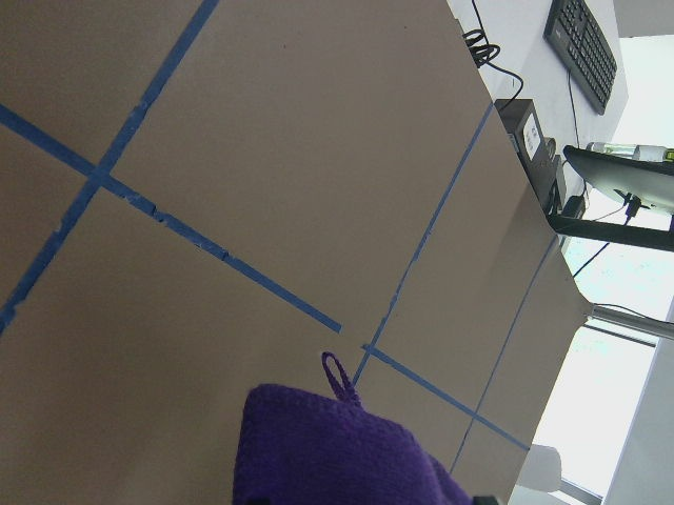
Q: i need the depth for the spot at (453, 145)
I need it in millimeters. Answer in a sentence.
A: It's roughly 663mm from the lens.
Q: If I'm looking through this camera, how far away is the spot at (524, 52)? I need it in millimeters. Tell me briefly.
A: Somewhere near 952mm.
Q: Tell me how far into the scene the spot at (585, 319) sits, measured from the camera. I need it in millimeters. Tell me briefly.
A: Around 1317mm.
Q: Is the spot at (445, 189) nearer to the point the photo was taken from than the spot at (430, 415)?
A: yes
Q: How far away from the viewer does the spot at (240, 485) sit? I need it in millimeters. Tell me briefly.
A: Around 187mm.
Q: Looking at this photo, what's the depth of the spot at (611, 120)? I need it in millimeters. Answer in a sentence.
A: Its depth is about 1414mm.
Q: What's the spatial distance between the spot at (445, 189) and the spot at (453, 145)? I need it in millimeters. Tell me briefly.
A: Estimated: 60mm.
